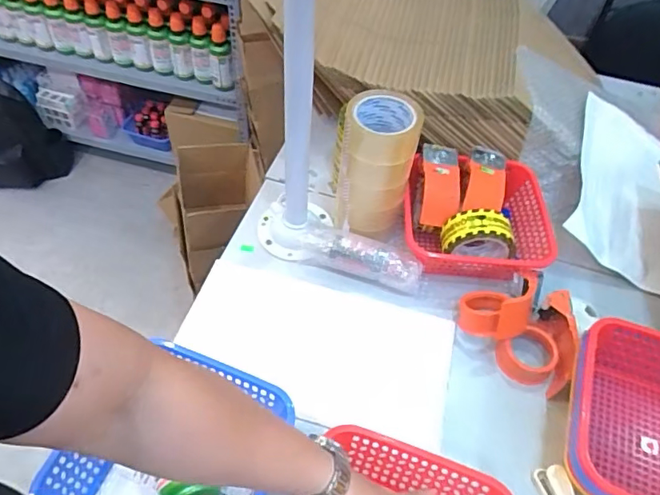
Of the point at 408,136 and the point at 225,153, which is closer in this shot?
the point at 408,136

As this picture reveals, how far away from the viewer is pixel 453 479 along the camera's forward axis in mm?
566

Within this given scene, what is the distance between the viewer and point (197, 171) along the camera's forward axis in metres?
1.090

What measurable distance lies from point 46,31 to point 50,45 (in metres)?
0.047

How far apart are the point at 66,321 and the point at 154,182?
1.640 meters

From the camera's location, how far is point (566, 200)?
878 mm

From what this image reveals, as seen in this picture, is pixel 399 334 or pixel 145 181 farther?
pixel 145 181

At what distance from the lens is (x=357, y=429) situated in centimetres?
57.6

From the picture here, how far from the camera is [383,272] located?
761 mm

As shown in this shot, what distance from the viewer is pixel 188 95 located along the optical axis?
1.605 metres

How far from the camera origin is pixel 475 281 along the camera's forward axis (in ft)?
2.628

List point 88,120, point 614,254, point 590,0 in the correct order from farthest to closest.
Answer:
point 88,120 > point 590,0 > point 614,254

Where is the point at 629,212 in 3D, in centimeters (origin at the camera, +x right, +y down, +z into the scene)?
(50.0, -5.9, 86.9)

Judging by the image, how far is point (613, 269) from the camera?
802mm

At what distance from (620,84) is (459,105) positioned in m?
0.556

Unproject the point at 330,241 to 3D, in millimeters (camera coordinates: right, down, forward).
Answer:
(0, -10, 780)

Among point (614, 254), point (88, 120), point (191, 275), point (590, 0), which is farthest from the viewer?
point (88, 120)

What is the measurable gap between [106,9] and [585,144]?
1.336 meters

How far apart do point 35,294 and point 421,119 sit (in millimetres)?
511

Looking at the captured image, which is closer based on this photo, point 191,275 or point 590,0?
point 191,275

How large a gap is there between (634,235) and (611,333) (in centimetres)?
27.8

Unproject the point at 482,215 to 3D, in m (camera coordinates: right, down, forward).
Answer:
(0.221, -0.047, 0.749)

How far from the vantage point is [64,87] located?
182.6cm
